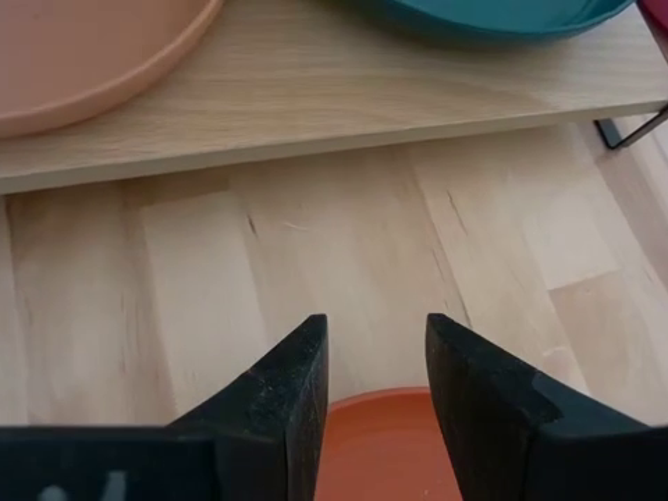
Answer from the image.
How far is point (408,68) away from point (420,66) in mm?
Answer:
6 millimeters
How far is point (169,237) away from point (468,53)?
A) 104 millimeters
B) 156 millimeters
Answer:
B
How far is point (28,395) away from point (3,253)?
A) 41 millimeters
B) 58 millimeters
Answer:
B
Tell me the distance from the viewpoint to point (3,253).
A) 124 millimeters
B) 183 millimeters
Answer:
B
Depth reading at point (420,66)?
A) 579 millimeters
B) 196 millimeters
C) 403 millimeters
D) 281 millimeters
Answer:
B
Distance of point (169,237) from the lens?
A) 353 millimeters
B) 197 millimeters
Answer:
B
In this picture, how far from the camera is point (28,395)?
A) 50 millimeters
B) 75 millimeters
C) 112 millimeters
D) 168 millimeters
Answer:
D
